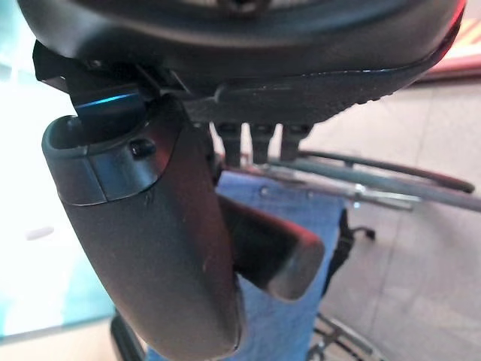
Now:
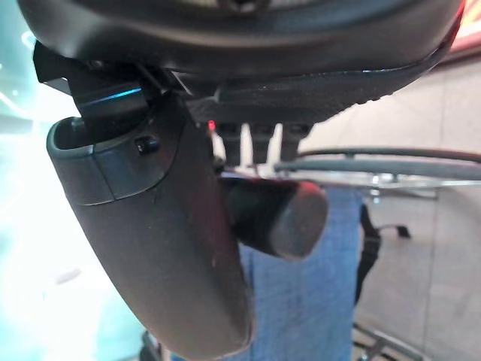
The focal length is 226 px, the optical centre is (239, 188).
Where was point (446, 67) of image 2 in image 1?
[434, 84]
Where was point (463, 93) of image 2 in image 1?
[448, 113]
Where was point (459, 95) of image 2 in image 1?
[444, 115]
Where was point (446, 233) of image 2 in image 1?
[406, 240]
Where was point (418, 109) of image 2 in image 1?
[405, 121]
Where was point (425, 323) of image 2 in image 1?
[374, 315]
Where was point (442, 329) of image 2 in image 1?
[387, 322]
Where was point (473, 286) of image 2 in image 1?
[421, 290]
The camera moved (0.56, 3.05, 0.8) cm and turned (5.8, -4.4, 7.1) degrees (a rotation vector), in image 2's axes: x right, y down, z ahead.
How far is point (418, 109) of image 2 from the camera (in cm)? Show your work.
In image 1: (405, 121)
Lens distortion: small
Corrected for the turn = (405, 121) rotated by (-5.8, 4.4, -7.1) degrees = (419, 121)
Disparity in y = 121 - 109 = 12 px
Pixels from centre = 121 - 188 = -67 px
Depth = (focal length * move down - pixels from centre * move ahead) / disparity = (226 * 3.05 - (-67) * 0.8) / 12 = (689.3 - (-53.6)) / 12 = 742.9 / 12 = 61.9 cm
